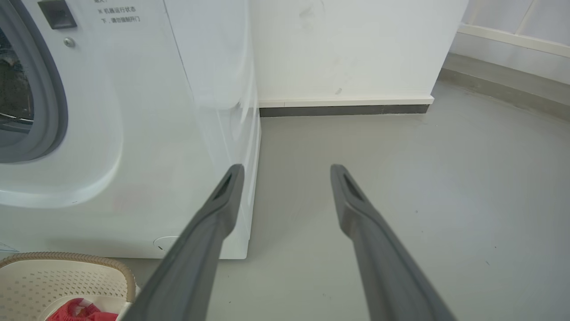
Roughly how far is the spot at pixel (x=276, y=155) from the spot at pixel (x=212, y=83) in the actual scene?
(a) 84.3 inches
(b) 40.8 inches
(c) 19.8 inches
c
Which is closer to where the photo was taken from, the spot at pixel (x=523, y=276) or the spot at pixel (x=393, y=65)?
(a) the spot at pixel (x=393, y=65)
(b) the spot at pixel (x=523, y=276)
b
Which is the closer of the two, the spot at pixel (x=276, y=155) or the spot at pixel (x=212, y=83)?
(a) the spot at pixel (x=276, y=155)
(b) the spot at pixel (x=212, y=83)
b
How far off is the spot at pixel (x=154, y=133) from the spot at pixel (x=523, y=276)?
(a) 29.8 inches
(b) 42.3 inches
a
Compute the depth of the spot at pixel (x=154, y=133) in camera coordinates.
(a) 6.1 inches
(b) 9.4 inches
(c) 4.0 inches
b
